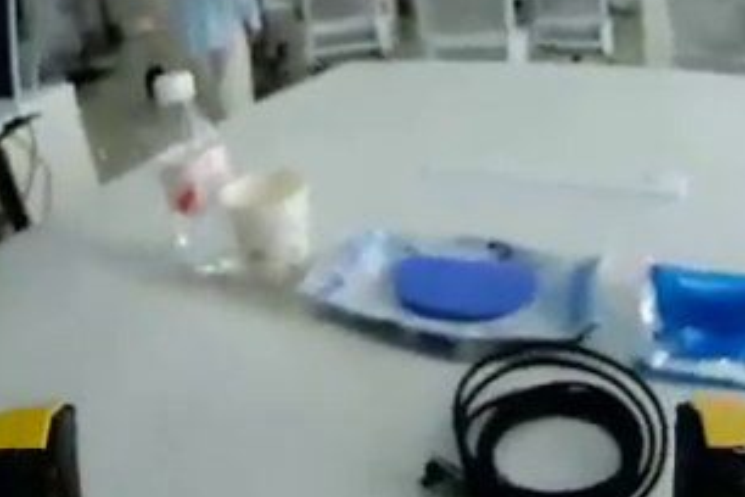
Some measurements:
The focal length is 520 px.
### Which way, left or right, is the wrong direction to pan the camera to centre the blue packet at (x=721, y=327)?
Left

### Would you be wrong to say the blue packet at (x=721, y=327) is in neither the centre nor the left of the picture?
No

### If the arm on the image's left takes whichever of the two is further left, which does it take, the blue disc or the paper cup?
The paper cup

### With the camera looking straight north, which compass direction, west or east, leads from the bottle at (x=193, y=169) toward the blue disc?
East

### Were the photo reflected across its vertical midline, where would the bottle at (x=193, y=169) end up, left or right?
Right

